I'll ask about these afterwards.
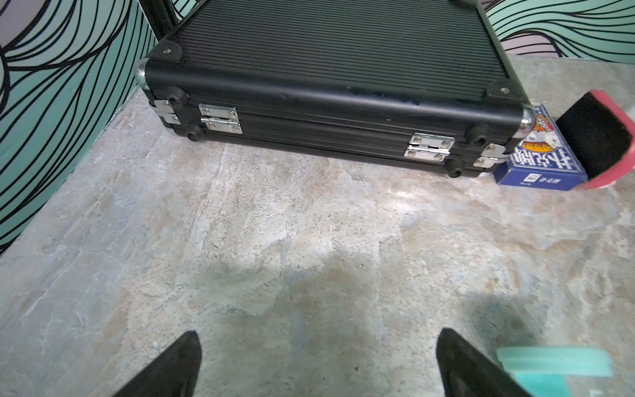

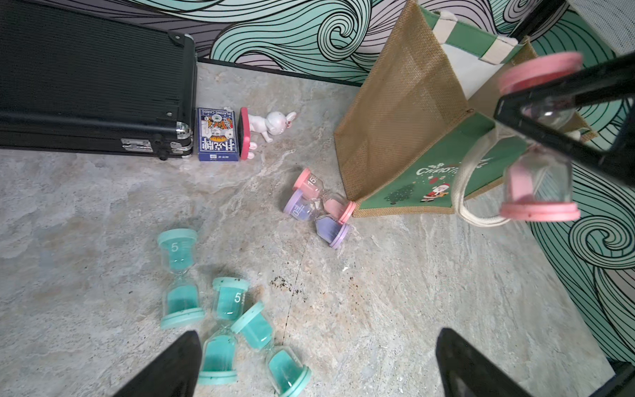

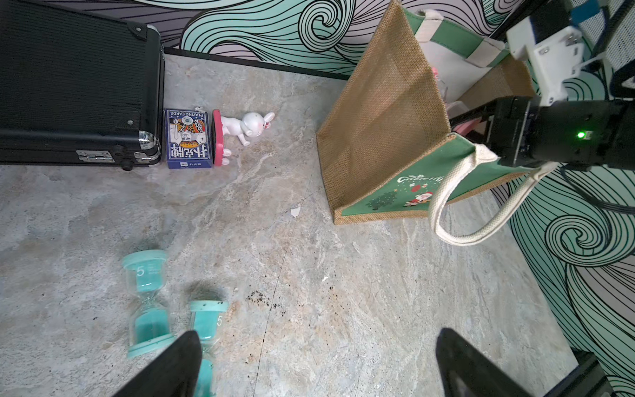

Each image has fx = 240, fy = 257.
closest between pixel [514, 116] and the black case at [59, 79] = pixel [514, 116]
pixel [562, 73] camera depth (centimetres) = 24
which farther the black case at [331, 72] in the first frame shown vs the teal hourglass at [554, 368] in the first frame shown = black case
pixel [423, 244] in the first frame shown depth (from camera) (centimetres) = 18
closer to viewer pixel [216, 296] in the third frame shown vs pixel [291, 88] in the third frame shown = pixel [216, 296] in the third frame shown
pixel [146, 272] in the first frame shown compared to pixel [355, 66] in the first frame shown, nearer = pixel [146, 272] in the first frame shown
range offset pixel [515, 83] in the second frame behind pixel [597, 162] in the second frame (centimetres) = 3
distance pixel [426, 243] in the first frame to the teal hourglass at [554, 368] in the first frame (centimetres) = 9
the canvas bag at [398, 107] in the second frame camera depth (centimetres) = 32
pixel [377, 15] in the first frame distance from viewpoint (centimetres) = 24
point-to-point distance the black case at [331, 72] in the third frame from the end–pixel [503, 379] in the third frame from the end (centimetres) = 19
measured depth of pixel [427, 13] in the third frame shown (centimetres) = 29
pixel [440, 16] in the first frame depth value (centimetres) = 24
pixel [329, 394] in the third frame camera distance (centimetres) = 31
